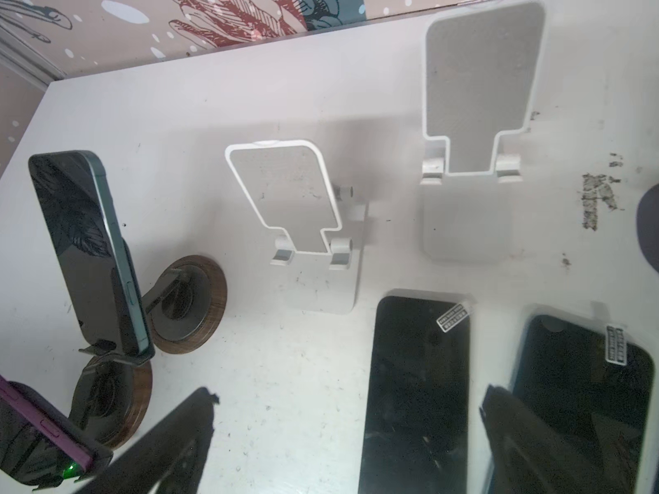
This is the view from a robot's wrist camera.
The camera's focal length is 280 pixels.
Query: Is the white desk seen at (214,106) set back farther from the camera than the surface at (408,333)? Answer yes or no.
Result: Yes
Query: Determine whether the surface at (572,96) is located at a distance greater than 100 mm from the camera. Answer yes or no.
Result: Yes
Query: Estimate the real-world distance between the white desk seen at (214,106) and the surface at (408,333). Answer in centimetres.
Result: 36.7 cm
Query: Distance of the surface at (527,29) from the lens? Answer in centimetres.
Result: 13.6 cm
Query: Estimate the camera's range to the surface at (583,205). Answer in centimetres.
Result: 20.3 cm
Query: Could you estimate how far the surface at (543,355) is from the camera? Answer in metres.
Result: 0.179 m
